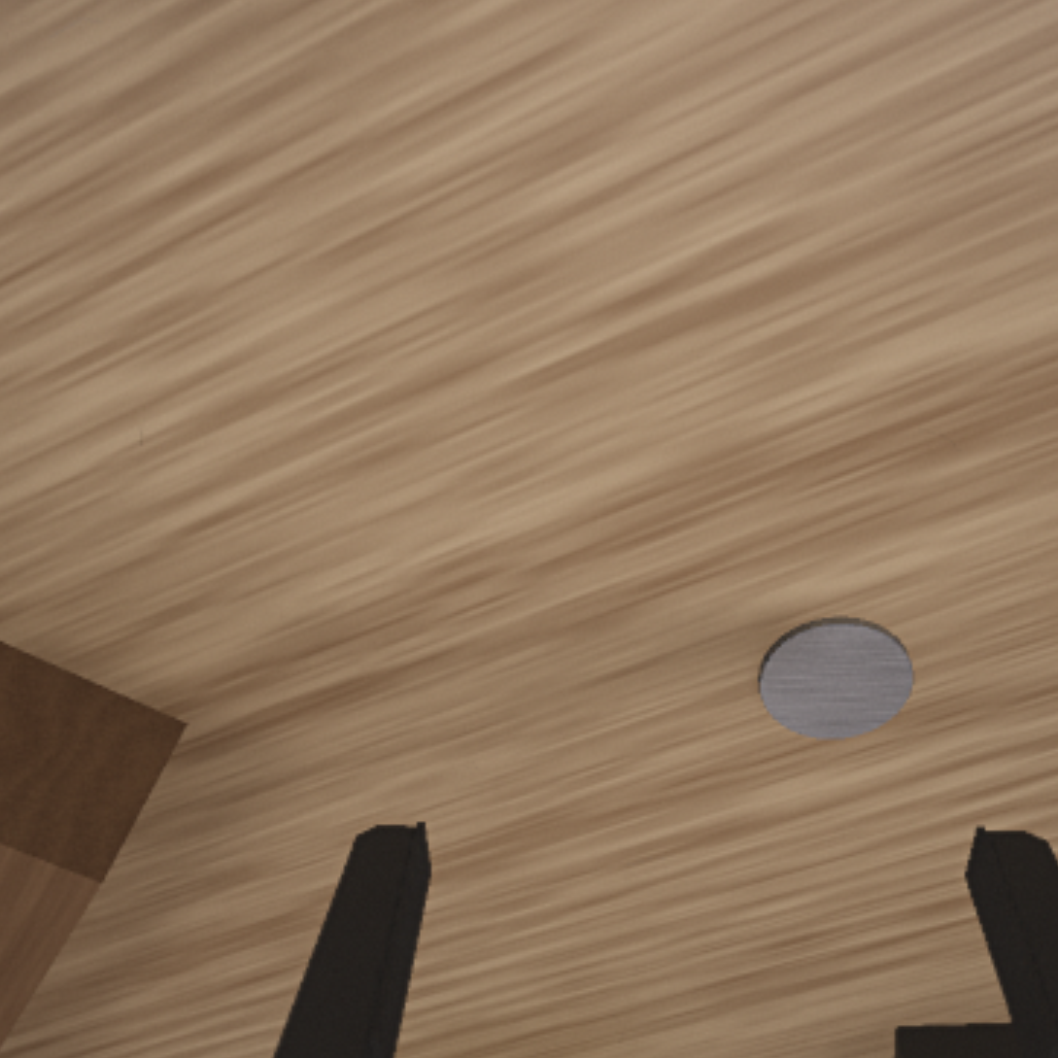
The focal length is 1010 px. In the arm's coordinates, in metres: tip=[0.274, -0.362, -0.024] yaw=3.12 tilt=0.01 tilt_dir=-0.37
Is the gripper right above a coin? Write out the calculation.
Coin: at (835, 677)
Spot straight below the gripper: (685, 597)
Error right in the picture ≈ 0.023 m
Error up in the picture ≈ -0.014 m
Picture right, in the arm's axes = (cos(yaw), sin(yaw)) = (cos(3.12), sin(3.12)) = (-1.000, 0.022)
Picture up, in the arm's axes = (-sin(yaw), cos(yaw)) = (-0.022, -1.000)
Move = error right × picture right + error up × picture up = 0.023 × (-1.000, 0.022) + (-0.014) × (-0.022, -1.000) = (-0.023, 0.015) m
New position = tip + move = (0.274, -0.362) + (-0.023, 0.015) = (0.251, -0.347) m
Distance to move = √((-0.023)² + 0.015²) = 0.027 m
Lined up (within 0.02 m)? 0.027 ≥ 0.02, so no
